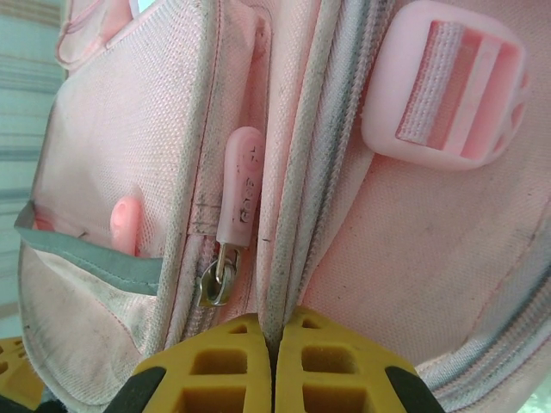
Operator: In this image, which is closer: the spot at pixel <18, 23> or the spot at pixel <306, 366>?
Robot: The spot at pixel <306, 366>.
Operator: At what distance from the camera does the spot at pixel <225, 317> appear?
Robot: 9.7 centimetres.
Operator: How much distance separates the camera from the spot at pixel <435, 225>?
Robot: 9.5 centimetres.
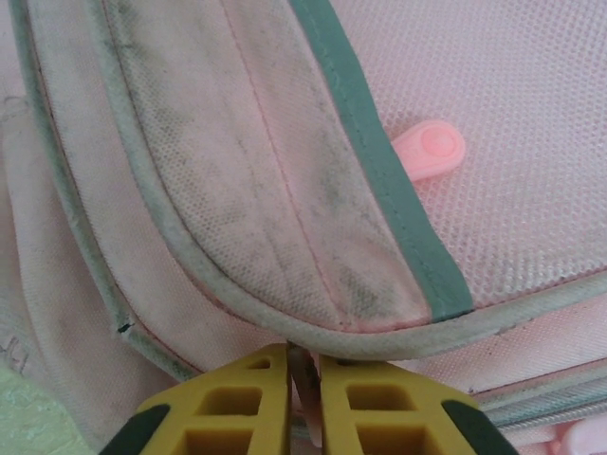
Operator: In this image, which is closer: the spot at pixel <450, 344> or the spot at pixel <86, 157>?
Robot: The spot at pixel <450, 344>.
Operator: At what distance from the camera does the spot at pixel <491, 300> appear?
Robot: 7.1 centimetres.
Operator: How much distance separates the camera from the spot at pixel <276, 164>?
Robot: 8.1 centimetres.
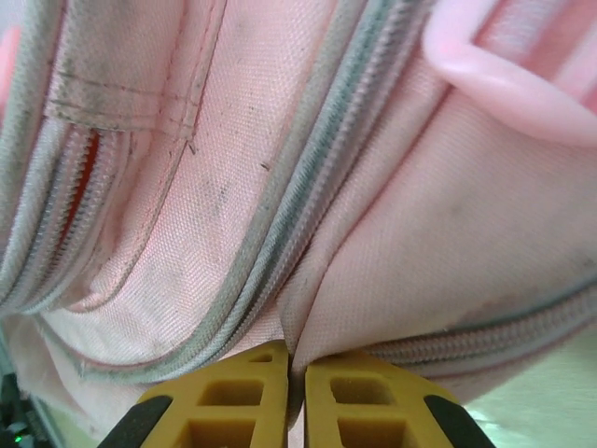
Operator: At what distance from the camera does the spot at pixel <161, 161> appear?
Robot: 9.5 centimetres.
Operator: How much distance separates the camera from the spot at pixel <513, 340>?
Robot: 8.4 centimetres.
